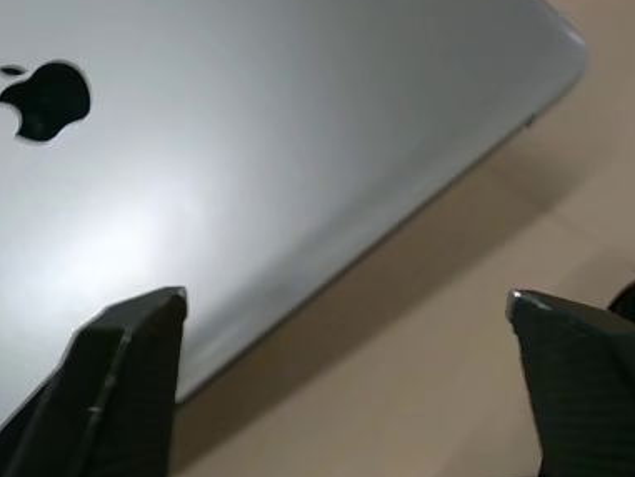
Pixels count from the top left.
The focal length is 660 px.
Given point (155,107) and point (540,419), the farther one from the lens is point (155,107).
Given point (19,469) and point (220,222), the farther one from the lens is point (220,222).
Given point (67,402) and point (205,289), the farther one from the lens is point (205,289).
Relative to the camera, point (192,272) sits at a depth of 16.6 cm.
